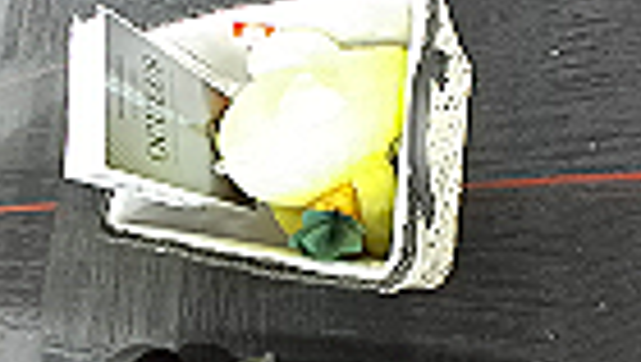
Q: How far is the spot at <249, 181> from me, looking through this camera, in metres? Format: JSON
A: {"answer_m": 0.425}
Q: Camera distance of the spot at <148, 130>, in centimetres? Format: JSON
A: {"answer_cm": 40.8}
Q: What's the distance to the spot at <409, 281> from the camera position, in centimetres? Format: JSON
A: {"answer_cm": 33.9}
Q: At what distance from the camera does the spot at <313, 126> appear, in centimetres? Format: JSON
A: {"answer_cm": 37.5}
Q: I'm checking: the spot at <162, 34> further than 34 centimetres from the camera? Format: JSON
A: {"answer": true}
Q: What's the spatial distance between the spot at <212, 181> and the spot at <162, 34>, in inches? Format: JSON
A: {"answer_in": 8.0}
